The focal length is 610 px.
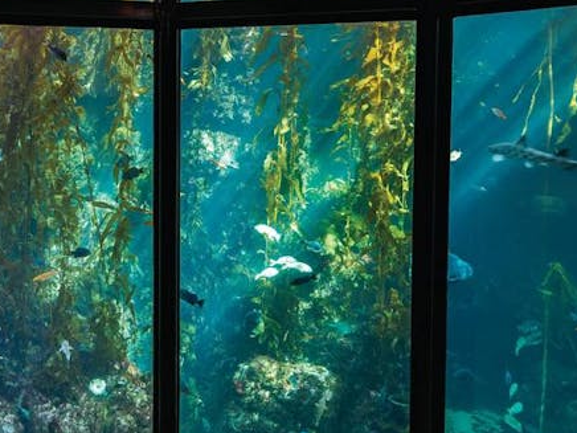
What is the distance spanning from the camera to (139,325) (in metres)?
3.44

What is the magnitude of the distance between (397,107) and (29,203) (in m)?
2.07

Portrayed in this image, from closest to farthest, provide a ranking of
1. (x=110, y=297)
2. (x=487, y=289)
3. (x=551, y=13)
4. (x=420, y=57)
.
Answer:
(x=420, y=57)
(x=110, y=297)
(x=551, y=13)
(x=487, y=289)

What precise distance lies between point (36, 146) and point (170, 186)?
0.77 m

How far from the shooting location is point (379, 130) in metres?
3.51

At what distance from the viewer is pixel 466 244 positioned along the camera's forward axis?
3177 millimetres

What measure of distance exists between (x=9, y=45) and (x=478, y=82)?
11.9 ft

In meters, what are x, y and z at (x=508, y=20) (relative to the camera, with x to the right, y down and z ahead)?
(1.57, -1.45, 4.73)

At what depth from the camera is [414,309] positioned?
291cm

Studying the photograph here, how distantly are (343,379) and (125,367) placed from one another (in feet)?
4.72

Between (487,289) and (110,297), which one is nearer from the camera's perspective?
(110,297)

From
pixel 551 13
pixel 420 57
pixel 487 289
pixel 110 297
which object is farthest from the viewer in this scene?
pixel 487 289

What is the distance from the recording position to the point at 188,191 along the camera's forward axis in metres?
3.60

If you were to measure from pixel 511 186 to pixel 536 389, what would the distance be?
158 inches

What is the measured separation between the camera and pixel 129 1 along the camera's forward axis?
2780 millimetres

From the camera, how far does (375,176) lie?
141 inches

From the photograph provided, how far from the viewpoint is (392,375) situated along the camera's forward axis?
12.6 ft

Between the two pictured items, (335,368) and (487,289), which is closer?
(335,368)

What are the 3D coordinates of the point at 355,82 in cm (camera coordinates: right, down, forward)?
(36, -76, 351)

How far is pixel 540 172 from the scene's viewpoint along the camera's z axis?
269 inches

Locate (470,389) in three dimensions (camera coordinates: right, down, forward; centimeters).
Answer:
(80, 78, 318)

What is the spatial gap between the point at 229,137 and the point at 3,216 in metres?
1.47

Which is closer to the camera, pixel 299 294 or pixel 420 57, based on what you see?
pixel 420 57
